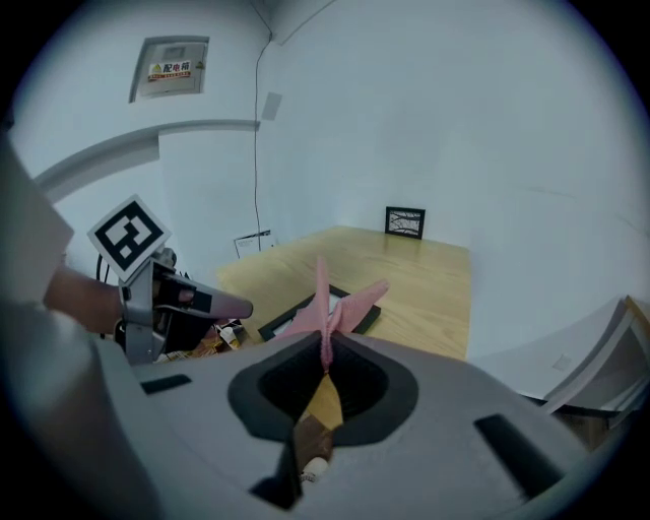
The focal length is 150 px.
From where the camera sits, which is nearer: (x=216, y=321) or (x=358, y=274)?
(x=216, y=321)

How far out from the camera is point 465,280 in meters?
0.267

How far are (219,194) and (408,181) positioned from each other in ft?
3.417

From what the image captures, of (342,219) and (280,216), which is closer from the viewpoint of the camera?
(342,219)

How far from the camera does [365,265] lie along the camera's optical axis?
37.4 cm

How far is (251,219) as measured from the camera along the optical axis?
3.330 ft

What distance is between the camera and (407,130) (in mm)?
397

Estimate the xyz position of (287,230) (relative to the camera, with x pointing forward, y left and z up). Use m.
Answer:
(1.135, 0.288, 0.199)

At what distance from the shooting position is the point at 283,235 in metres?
1.154

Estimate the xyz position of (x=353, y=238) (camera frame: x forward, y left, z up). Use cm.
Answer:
(57.6, -10.8, 6.9)

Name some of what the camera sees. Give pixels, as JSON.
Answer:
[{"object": "pink cloth", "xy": [350, 308]}]

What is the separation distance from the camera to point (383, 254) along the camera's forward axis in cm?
42.2

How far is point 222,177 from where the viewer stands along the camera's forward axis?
807mm

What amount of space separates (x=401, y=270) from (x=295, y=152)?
0.888 meters

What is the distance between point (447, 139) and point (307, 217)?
0.791m

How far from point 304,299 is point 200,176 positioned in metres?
1.017

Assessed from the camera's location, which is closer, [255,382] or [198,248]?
[255,382]

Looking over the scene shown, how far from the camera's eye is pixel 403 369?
5.2 centimetres
